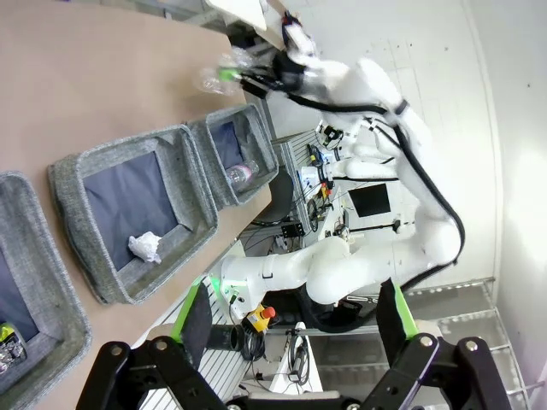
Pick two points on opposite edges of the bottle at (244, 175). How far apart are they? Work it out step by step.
True size ≈ 5.6 cm
Edges: (239, 164), (248, 183)
Size in pixels = √((248 - 239)² + (183 - 164)²) = 21 px
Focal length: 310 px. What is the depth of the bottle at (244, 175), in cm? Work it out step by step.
Distance from the camera = focal length × true size / size in pixels = 310 × 5.6 / 21 = 82.7 cm
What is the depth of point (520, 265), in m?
2.51
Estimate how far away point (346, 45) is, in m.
3.04
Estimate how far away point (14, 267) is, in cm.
27.8
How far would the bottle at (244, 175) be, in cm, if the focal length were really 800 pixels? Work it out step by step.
Distance from the camera = focal length × true size / size in pixels = 800 × 5.6 / 21 = 213.3 cm
